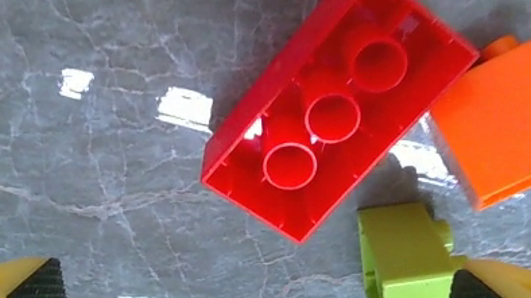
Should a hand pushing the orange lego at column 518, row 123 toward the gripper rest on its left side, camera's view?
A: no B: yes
A: no
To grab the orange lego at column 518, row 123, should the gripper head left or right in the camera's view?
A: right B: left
A: right
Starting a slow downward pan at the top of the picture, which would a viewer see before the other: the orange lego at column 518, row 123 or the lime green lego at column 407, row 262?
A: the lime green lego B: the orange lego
B: the orange lego
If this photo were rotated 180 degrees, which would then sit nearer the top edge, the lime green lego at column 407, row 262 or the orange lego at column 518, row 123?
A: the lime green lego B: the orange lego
A: the lime green lego
